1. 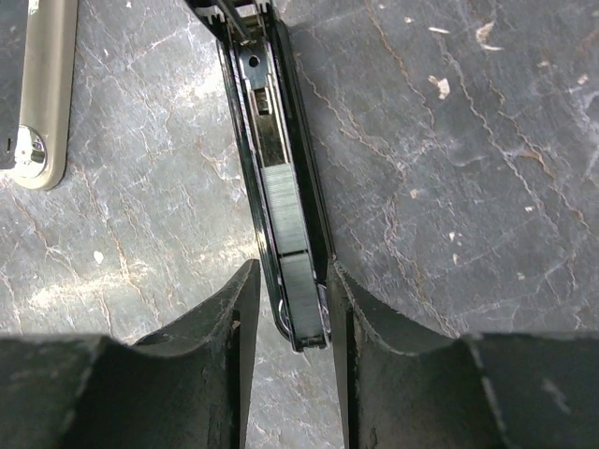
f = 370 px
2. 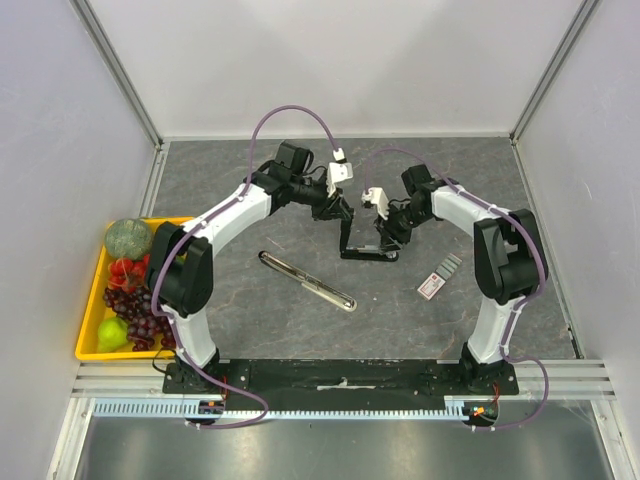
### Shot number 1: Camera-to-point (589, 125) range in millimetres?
145 mm

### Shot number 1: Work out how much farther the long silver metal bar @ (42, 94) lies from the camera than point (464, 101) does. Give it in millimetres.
41 mm

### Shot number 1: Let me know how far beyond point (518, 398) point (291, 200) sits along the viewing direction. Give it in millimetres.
118 mm

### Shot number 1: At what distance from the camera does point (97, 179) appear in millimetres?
203 mm

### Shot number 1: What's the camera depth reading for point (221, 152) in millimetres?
183 mm

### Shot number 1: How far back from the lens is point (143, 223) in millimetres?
202 mm

